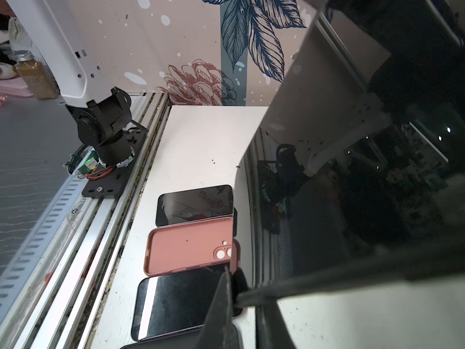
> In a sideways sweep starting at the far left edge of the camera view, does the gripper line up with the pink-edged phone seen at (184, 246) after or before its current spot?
before
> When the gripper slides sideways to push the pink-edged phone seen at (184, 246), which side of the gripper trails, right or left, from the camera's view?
right
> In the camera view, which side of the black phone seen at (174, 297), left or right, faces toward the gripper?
right
